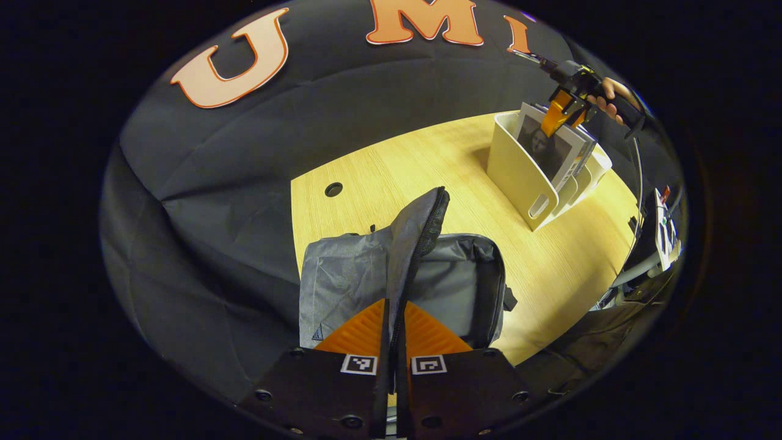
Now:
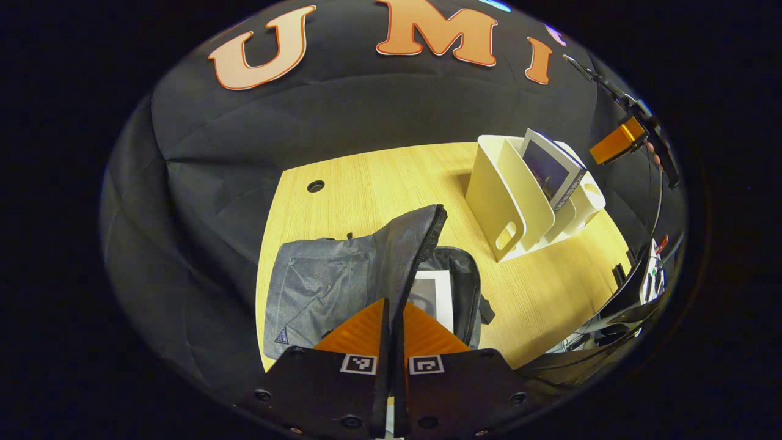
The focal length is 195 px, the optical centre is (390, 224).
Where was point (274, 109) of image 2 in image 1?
[267, 119]
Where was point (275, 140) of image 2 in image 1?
[276, 151]
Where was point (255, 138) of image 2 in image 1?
[253, 153]
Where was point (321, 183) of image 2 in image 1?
[338, 185]
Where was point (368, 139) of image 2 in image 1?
[373, 131]
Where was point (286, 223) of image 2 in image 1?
[316, 232]
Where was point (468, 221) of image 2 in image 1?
[497, 196]
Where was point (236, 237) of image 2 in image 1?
[259, 259]
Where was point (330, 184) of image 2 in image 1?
[348, 185]
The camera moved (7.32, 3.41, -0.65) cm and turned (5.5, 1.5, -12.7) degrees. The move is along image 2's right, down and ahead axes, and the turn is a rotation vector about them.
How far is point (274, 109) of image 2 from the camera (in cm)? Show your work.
Match in image 1: (267, 119)
Lens distortion: too large to triangulate
Depth ≈ 39.6 cm
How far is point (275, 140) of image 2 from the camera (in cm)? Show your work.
Match in image 1: (276, 151)
Lens distortion: too large to triangulate
Depth ≈ 49.6 cm
